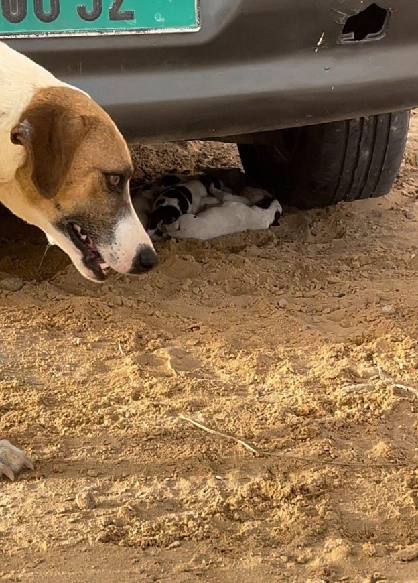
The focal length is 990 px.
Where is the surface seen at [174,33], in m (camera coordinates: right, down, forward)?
(-0.13, -0.94, 3.61)

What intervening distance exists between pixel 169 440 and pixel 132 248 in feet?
2.14

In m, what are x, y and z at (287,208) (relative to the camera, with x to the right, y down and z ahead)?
(0.43, -0.46, 5.42)

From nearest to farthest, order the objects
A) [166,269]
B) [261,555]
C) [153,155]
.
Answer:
[261,555] < [166,269] < [153,155]

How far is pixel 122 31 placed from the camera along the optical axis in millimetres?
3568

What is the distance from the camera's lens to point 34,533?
2.79 meters

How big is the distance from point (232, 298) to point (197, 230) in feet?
2.30

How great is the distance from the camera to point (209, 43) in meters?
3.66

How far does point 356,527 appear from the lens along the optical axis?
9.26 feet

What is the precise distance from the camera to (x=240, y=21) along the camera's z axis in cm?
364

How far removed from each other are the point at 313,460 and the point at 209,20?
5.36 ft

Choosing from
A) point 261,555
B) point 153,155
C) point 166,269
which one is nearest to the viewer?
point 261,555

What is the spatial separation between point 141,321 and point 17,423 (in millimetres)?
903

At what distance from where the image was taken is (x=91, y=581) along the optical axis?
8.40 feet

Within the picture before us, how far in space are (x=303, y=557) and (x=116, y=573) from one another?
504 millimetres

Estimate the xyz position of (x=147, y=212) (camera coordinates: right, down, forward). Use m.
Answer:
(-0.33, -0.42, 5.24)

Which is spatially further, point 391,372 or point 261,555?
point 391,372

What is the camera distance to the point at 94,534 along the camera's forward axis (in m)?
2.77

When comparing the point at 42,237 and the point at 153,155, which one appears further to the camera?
the point at 153,155

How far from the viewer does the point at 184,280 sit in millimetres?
4511

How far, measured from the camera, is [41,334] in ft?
13.1

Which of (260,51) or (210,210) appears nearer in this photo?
(260,51)

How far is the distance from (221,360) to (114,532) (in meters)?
1.20
